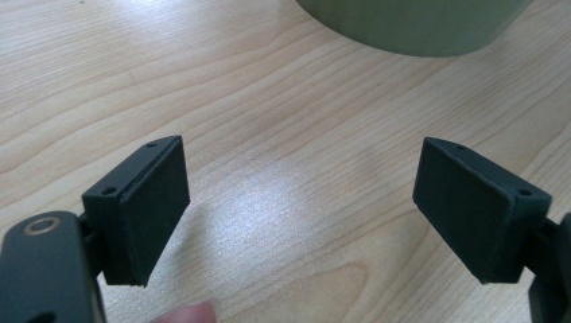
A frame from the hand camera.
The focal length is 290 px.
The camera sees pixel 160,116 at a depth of 138 mm.
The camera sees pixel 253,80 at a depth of 155 mm.
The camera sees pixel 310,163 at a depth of 133 mm.
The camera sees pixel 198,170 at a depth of 126 mm.
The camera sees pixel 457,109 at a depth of 157 mm.
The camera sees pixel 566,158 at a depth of 147 mm.
